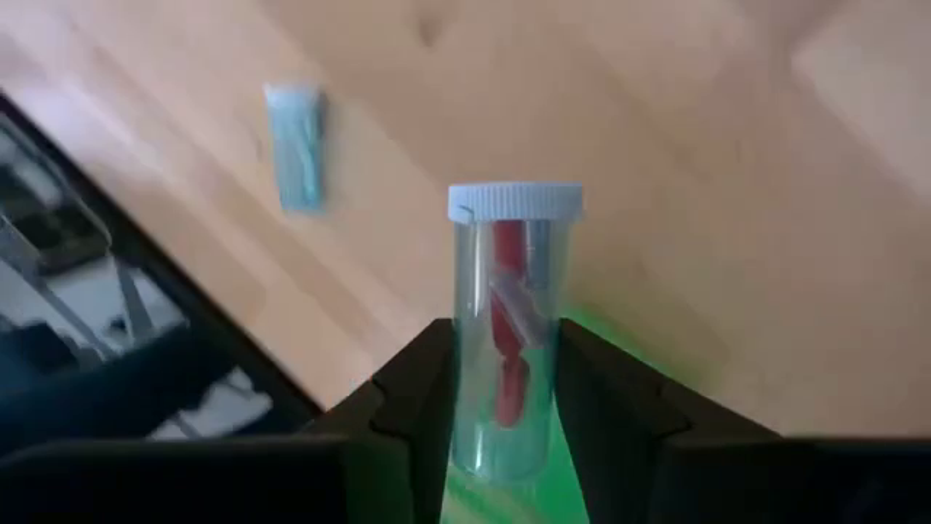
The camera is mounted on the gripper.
- the white cap at (499, 201) real-world length: 2.6 cm.
- depth reading for the white cap at (499, 201): 8.8 cm.
